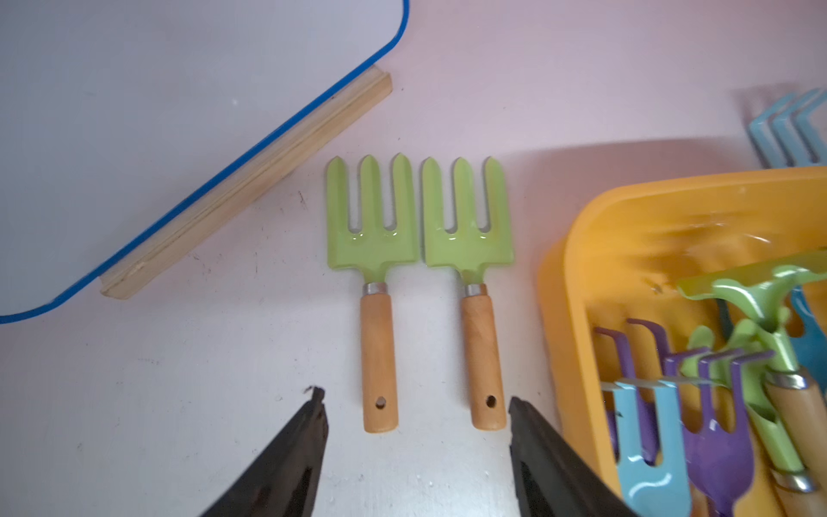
the green fork at pixel [368, 250] distance from fingertips - 5.5 in
